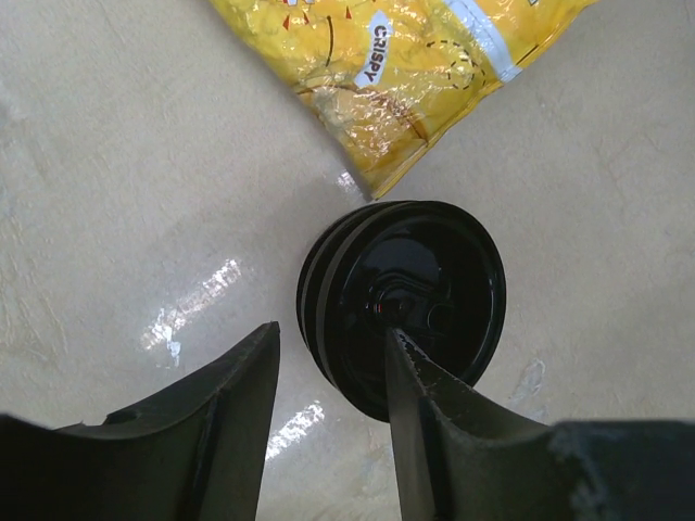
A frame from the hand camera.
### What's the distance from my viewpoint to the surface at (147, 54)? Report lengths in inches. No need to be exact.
I'd say 8 in.

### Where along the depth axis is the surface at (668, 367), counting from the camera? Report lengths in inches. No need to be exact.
Estimated at 9 in.

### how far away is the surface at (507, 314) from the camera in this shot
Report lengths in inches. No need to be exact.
It's 9 in away.

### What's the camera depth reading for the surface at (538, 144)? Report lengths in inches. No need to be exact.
8 in or so.

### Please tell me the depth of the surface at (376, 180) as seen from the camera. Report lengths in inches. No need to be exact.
I'd say 8 in.

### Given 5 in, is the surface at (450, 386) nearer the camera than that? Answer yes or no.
Yes

